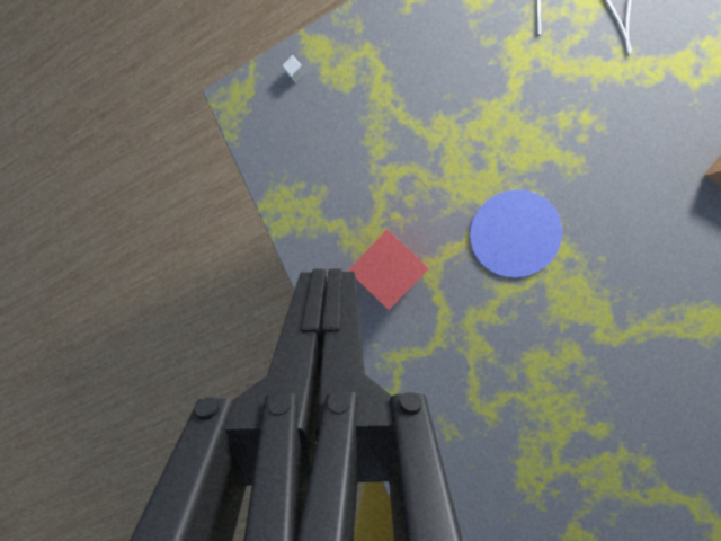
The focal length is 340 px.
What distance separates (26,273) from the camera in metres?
1.31

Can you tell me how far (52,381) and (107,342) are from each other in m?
0.31

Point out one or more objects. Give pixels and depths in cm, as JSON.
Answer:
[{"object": "coaster", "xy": [516, 233], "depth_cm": 39.3}, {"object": "block", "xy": [388, 269], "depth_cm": 36.0}]

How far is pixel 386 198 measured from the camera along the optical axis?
41.7cm

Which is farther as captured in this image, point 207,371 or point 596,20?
point 207,371

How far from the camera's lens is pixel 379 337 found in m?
0.43

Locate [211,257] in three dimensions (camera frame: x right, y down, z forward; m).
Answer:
(-0.530, -0.046, 1.194)

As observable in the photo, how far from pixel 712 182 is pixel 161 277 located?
141.0 cm

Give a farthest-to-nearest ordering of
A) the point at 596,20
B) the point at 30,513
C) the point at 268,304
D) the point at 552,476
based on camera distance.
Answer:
the point at 30,513
the point at 268,304
the point at 552,476
the point at 596,20

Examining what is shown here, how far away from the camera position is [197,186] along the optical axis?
1185mm

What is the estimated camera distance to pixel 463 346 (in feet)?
1.36

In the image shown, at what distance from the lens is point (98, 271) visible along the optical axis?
1265 mm

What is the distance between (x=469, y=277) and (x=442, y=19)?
30.6 cm

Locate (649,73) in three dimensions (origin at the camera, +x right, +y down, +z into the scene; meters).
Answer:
(0.315, -0.215, 0.367)

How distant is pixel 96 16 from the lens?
1204 mm

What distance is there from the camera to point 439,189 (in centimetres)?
40.7

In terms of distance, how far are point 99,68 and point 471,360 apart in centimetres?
158.4
